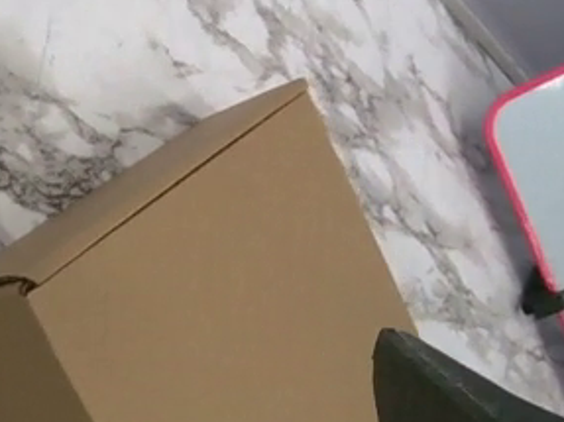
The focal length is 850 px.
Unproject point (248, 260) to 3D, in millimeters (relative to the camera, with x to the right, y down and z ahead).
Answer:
(-13, 18, 313)

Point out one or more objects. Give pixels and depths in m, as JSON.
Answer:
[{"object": "paper box", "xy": [223, 389], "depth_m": 0.285}]

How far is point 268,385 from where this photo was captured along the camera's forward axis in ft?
1.000

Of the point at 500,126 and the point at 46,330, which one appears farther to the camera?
the point at 500,126

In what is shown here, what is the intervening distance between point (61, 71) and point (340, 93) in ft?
0.709

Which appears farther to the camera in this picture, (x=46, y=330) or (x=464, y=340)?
(x=464, y=340)

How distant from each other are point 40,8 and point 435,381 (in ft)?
0.890

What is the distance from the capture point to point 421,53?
2.043ft

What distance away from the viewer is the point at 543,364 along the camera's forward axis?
26.23 inches

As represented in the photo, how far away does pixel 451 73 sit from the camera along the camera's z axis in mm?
657

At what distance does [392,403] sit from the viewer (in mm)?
141

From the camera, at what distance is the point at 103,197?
0.307m

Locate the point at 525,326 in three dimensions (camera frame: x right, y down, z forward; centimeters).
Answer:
(17.6, 8.6, 65.5)

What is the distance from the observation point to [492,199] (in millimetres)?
660

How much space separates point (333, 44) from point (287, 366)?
0.264 m

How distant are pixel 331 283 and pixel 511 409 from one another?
244mm

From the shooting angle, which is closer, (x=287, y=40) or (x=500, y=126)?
(x=287, y=40)

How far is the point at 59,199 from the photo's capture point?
0.327 metres
